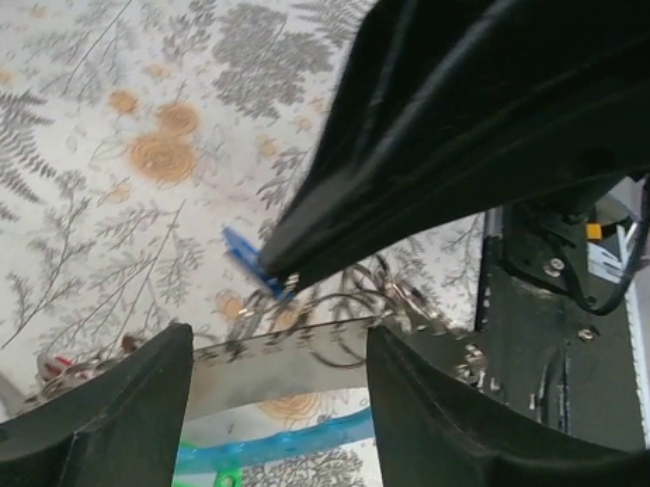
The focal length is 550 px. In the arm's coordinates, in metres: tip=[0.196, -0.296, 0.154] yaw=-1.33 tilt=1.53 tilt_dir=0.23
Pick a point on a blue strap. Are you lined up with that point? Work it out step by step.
Blue strap: at (216, 455)
Where the gripper would land if it went straight down: (253, 373)
Error right in the picture ≈ 0.008 m (measured parallel to the ground, though from here the point appears left of the landing spot)
Error up in the picture ≈ 0.007 m (measured parallel to the ground, though from here the point appears below the landing spot)
Picture right, in the arm's axes = (cos(yaw), sin(yaw)) = (cos(-1.33), sin(-1.33)) = (0.238, -0.971)
Picture up, in the arm's axes = (-sin(yaw), cos(yaw)) = (0.971, 0.238)
Move = error right × picture right + error up × picture up = 0.008 × (0.238, -0.971) + 0.007 × (0.971, 0.238) = (0.009, -0.006) m
Target = tip + move = (0.196, -0.296) + (0.009, -0.006) = (0.205, -0.302) m
Distance to move = √(0.009² + (-0.006)²) = 0.011 m
Lined up (within 0.02 m)? 0.011 < 0.02, so yes
